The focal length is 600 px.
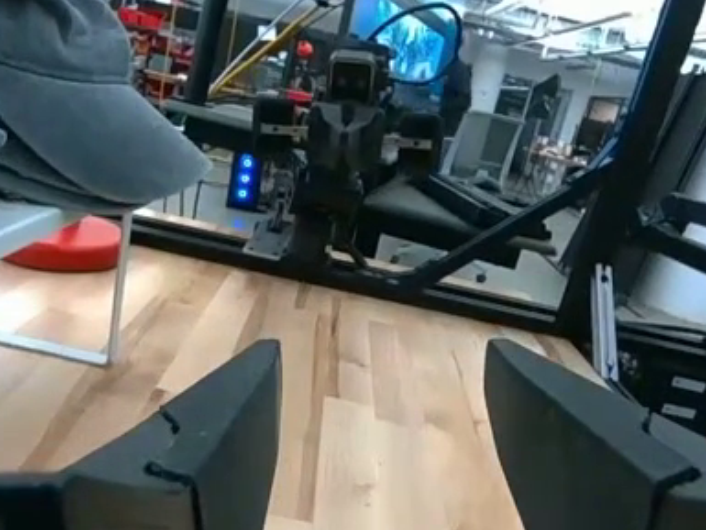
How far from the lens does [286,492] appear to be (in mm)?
386

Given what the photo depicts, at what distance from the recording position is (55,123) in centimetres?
32.0

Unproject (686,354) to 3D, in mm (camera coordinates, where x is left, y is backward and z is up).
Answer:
(-469, -849, -126)

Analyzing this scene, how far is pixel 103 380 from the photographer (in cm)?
44.8

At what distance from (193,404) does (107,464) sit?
0.054ft

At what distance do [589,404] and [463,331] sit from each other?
0.69 meters

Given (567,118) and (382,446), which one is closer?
(382,446)

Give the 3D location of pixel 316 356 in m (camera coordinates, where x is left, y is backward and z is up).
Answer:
(0.037, -0.584, -0.090)

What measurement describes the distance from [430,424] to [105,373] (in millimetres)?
269

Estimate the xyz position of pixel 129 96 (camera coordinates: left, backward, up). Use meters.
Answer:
(0.138, -0.359, 0.104)

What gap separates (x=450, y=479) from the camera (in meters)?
0.44

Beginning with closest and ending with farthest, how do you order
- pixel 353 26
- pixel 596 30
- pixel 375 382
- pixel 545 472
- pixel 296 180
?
pixel 545 472, pixel 375 382, pixel 296 180, pixel 353 26, pixel 596 30

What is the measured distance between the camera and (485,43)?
4535 millimetres

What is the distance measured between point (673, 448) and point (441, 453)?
0.42 m

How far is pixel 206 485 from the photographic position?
0.213ft

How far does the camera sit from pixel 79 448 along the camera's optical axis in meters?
0.36

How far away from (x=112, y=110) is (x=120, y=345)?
0.24 metres

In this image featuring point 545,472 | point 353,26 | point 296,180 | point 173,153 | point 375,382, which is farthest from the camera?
point 353,26

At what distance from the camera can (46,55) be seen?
1.045ft

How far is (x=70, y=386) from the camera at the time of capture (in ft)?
1.41

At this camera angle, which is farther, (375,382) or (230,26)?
(230,26)

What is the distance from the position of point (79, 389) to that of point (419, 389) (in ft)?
0.98
